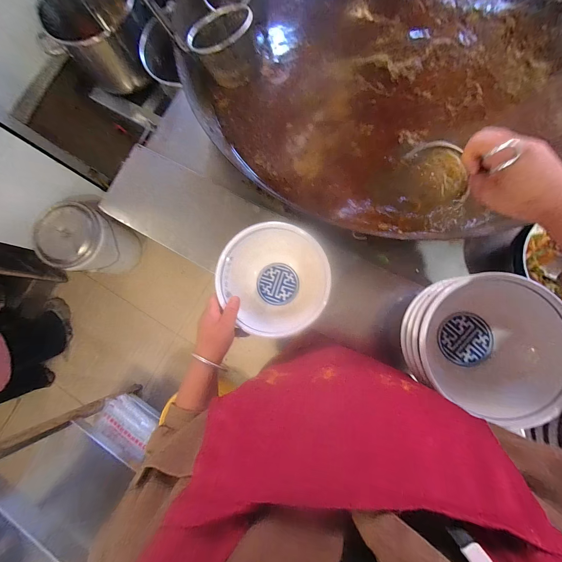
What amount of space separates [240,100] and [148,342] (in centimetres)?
137.7

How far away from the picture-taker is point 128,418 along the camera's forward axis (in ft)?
3.726

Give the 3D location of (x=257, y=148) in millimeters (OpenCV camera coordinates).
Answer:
(-50, -280, 542)

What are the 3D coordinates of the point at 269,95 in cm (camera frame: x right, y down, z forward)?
(-2.3, -39.6, 54.8)

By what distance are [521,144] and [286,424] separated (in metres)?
0.383

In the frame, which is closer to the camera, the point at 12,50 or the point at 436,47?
the point at 436,47

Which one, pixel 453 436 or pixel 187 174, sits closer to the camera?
pixel 453 436

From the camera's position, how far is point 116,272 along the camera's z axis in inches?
54.89

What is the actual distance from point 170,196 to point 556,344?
0.715m

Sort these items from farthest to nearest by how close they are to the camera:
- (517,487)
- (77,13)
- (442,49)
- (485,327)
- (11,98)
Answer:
(11,98) > (77,13) > (442,49) > (485,327) > (517,487)

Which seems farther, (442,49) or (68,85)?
(68,85)

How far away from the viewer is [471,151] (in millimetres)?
316

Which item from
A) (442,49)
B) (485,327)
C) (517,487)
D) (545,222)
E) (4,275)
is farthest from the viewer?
(4,275)

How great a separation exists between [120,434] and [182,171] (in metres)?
1.116

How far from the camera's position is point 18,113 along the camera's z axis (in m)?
1.113

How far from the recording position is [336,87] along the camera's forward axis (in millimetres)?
536

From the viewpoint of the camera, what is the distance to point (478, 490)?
0.547ft

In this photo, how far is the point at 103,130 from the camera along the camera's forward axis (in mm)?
1317

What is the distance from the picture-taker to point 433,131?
0.506 meters

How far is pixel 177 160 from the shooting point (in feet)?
1.946

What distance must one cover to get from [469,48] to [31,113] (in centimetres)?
160.1

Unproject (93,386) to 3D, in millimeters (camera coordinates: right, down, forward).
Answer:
(-1011, 566, 1382)

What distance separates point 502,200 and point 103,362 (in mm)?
1787
